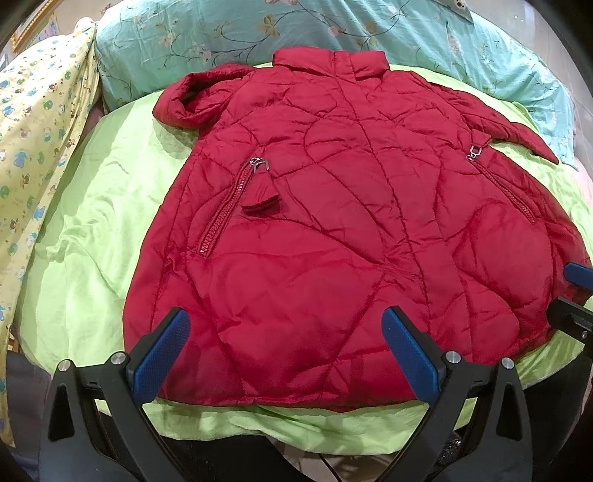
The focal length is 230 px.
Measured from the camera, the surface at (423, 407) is 14 centimeters away.
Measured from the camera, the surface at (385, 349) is 13 centimeters away.
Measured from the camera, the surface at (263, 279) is 16 centimeters away.
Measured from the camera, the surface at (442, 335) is 13 centimeters away.
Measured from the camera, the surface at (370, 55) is 37 centimeters away.
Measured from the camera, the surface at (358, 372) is 13 centimeters away.
